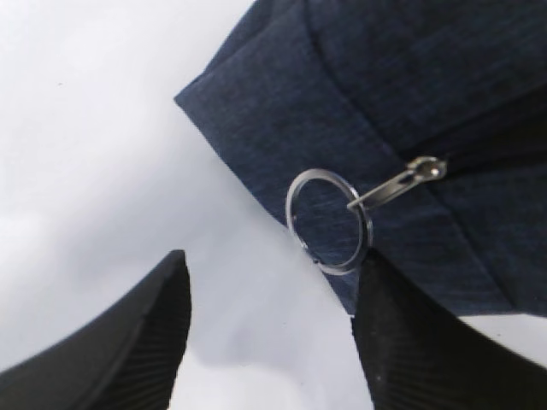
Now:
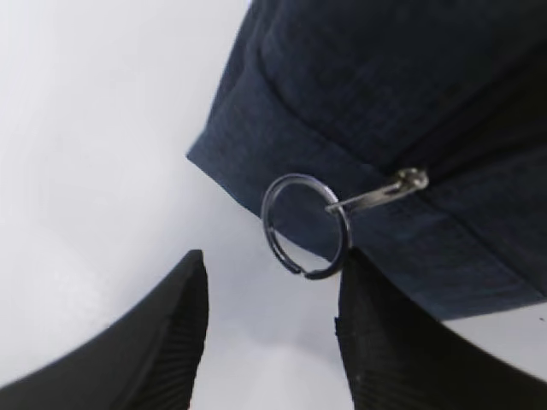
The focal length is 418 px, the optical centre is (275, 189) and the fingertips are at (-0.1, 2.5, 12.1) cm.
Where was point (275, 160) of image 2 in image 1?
[288, 118]
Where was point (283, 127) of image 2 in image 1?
[311, 86]
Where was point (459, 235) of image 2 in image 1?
[452, 233]
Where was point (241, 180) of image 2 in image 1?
[237, 134]
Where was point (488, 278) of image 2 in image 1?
[465, 280]
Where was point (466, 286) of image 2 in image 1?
[440, 285]
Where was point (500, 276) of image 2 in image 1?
[477, 281]
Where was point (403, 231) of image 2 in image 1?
[395, 220]
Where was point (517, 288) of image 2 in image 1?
[490, 295]
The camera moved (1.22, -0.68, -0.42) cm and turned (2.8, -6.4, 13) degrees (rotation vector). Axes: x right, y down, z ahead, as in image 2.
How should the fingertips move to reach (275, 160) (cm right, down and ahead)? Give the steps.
In image 1: (288, 118)
Lens distortion: small
Without the rotation = (288, 118) rotated by (-2.8, 6.4, -13) degrees = (320, 132)
Shift in x = 320 - 275 = 45 px
Pixels from centre = 320 - 275 = 45 px
Depth = (focal length · move right - pixels from centre · move ahead) / shift = (418 · 1.22 - 45 · (-0.42)) / 45 = (509.96 - (-18.9)) / 45 = 528.86 / 45 = 11.8 cm
Right of the camera = (x - centre x) · depth / focal length = (275 - 275) · 11.8 / 418 = 0.0 cm
Down from the camera = (y - centre y) · depth / focal length = (160 - 189) · 11.8 / 418 = -0.8 cm
From the fingertips = (right, down, depth) - fingertips = (0.0, -0.8, 11.8) - (-0.1, 2.5, 12.1) = (0.1, -3.3, -0.3) cm
Between the fingers? no
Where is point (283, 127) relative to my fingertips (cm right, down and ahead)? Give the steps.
In image 1: (311, 86)
Lens distortion: small
Without the rotation = (311, 86) rotated by (-2.8, 6.4, -13) degrees = (336, 95)
Shift in x = 336 - 283 = 53 px
Pixels from centre = 336 - 275 = 61 px
Depth = (focal length · move right - pixels from centre · move ahead) / shift = (418 · 1.22 - 61 · (-0.42)) / 53 = (509.96 - (-25.62)) / 53 = 535.58 / 53 = 10.1 cm
Right of the camera = (x - centre x) · depth / focal length = (283 - 275) · 10.1 / 418 = 0.2 cm
Down from the camera = (y - centre y) · depth / focal length = (127 - 189) · 10.1 / 418 = -1.5 cm
From the fingertips = (right, down, depth) - fingertips = (0.2, -1.5, 10.1) - (-0.1, 2.5, 12.1) = (0.3, -4.0, -2.0) cm
Between the fingers? no
